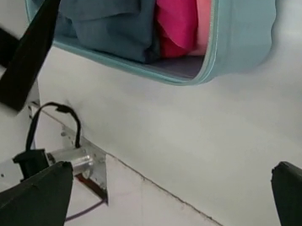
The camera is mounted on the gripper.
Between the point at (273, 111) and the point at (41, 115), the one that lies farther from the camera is the point at (41, 115).
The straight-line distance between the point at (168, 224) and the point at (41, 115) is 535 millimeters.
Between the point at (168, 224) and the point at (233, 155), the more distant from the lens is the point at (168, 224).
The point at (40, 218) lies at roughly 114 millimeters from the camera.
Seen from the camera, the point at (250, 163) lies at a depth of 415 millimeters.
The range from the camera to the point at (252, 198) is 423 millimeters.
